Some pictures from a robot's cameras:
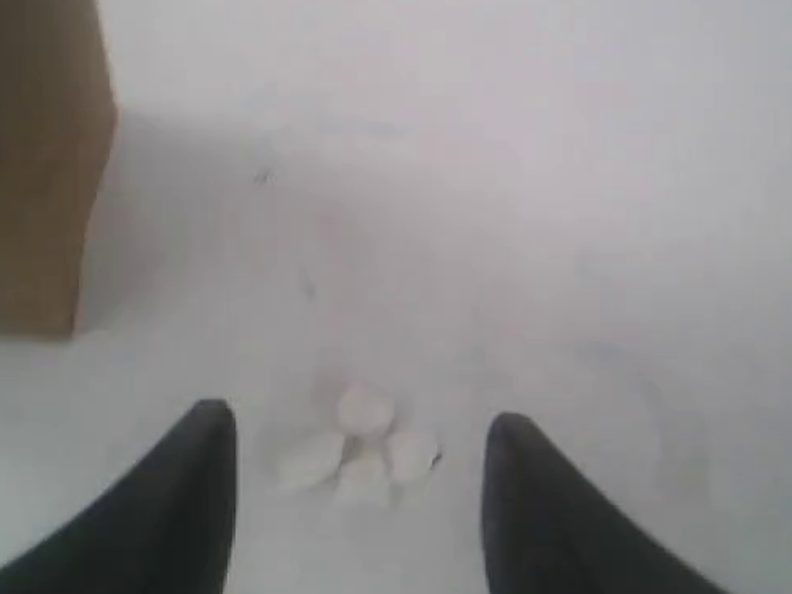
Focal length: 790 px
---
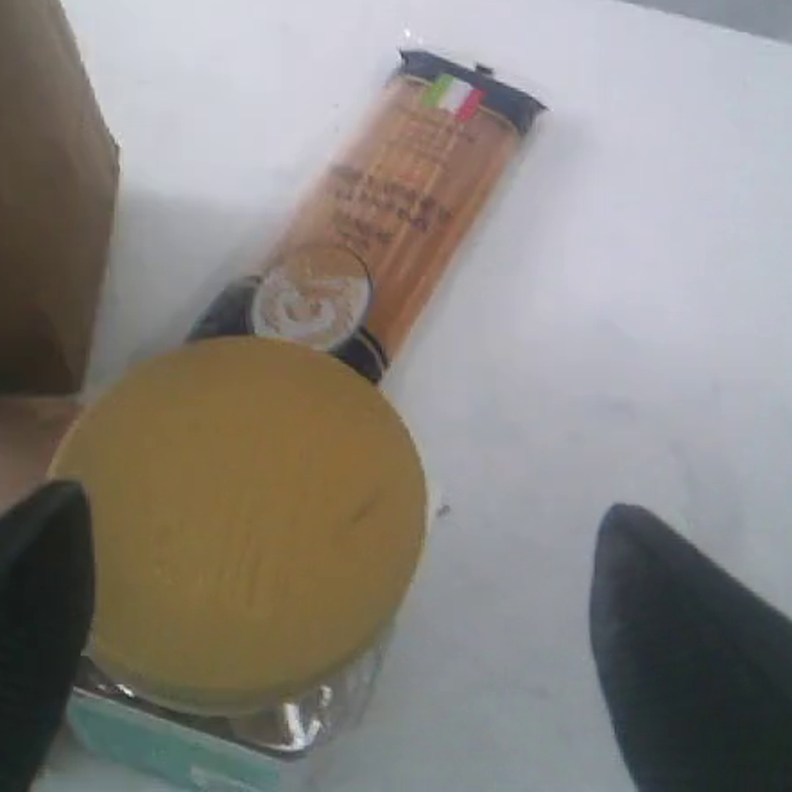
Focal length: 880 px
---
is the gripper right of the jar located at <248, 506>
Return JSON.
{"estimate": true}
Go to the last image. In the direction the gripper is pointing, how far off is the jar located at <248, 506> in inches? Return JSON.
{"estimate_in": 3.1}
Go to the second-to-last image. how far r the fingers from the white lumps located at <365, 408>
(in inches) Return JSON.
{"estimate_in": 10.0}
